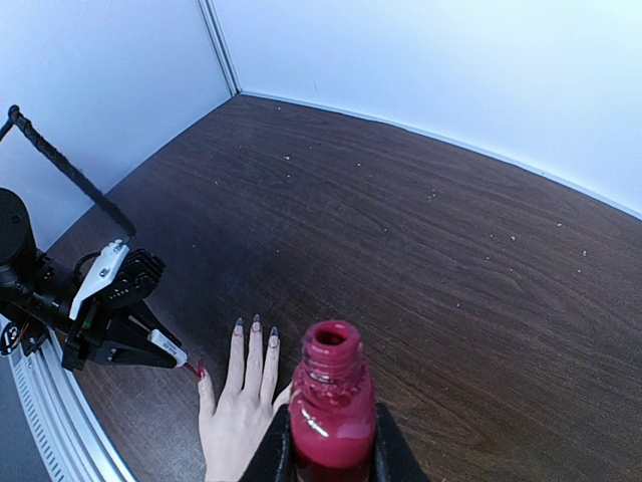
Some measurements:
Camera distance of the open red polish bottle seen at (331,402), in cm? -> About 6.6 cm.
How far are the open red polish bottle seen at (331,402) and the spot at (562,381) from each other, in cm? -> About 36.1 cm.
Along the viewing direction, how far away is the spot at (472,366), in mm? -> About 326 mm.
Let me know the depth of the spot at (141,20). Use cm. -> About 61.4 cm.
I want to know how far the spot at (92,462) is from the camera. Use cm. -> About 30.1 cm.
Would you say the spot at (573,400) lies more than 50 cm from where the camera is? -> No.
